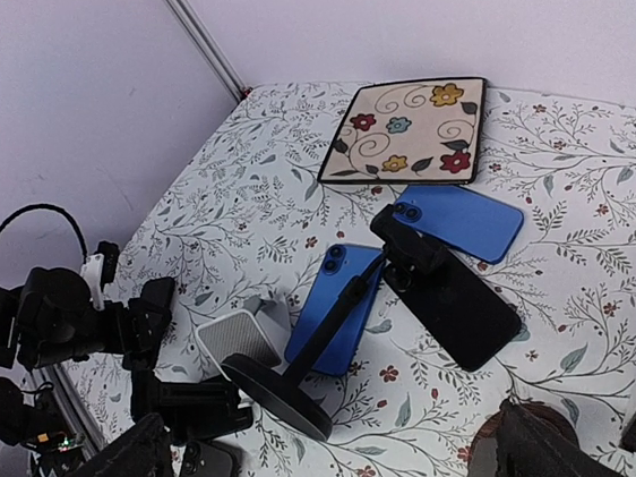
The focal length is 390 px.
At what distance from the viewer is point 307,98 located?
69.2 centimetres

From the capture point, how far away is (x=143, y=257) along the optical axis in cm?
62.8

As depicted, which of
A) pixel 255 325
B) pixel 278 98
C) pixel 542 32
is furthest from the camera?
pixel 278 98

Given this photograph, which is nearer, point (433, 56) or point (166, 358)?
point (166, 358)

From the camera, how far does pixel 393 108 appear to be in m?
0.55

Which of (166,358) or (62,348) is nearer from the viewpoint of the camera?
(62,348)

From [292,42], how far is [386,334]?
0.55 m

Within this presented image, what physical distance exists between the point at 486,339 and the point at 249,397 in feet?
0.75

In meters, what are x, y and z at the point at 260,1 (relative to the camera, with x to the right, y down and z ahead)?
(-0.104, -0.420, 0.594)

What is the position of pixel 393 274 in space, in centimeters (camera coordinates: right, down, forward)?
(7.8, 3.8, 39.4)

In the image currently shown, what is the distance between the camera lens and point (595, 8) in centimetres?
31.0

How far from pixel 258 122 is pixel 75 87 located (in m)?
0.37

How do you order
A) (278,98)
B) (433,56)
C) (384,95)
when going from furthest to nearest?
(278,98) → (384,95) → (433,56)

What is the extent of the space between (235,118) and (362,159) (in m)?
0.38

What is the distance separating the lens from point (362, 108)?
572 mm

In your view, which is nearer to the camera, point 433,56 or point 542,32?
point 542,32

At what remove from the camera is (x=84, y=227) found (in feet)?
2.21

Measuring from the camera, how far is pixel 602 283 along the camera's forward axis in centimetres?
29.1

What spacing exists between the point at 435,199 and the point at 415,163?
65mm

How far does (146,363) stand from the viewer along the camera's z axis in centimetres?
43.8

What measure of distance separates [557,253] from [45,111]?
80.3 centimetres

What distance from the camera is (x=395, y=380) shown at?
0.34 metres

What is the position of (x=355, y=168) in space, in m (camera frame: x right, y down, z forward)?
(0.050, -0.093, 0.504)
